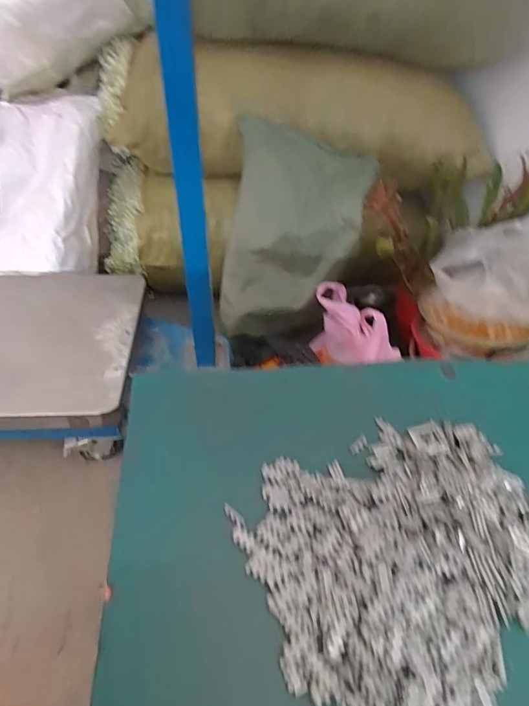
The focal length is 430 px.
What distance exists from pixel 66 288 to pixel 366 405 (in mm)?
1045

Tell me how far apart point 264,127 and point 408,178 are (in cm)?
49.1

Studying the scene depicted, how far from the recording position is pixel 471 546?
1.085 ft

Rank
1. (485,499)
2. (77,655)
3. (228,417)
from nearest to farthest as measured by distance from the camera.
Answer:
(485,499)
(228,417)
(77,655)

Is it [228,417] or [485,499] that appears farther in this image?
[228,417]

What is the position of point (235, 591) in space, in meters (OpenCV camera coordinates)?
(-0.022, 0.175, 0.319)

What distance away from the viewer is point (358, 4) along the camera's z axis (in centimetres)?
96.9

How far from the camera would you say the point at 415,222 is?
144.1cm

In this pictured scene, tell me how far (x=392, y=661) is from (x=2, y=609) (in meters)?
0.931

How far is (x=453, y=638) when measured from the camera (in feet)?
0.951

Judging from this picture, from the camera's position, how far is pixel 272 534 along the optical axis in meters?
0.344

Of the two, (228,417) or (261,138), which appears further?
(261,138)

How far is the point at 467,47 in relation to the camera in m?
1.179

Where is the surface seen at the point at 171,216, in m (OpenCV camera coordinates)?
(-0.273, -0.403, 1.281)

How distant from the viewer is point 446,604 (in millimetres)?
302

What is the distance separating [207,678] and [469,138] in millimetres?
1548

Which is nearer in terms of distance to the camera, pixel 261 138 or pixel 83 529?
pixel 83 529

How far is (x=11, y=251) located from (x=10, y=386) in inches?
23.15

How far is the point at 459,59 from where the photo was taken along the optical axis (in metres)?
1.207

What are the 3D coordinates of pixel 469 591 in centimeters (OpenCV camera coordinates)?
(14.7, 17.1, 31.2)

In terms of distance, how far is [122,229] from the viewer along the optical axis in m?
1.462

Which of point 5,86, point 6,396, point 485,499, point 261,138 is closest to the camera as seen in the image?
point 485,499

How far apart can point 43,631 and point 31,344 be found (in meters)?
0.631
